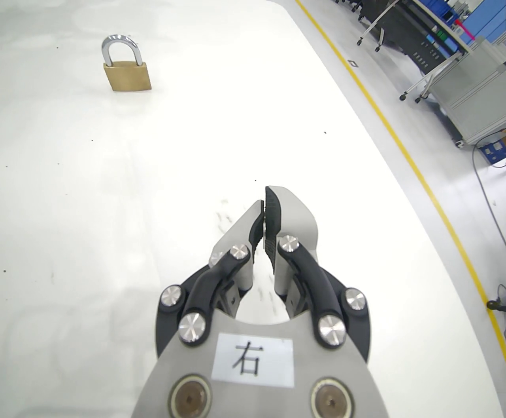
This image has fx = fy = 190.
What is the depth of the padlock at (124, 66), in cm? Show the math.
Actual size ≈ 6.1 cm
Opposite edges: (117, 34), (130, 91)
Size in pixels = √((130 − 117)² + (91 − 34)²) = 58 px
Depth = focal length × actual size ÷ size in pixels = 190 × 6.1 ÷ 58 = 20.0 cm
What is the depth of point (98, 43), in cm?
24.3
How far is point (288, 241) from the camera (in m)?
0.084
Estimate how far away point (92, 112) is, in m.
0.200
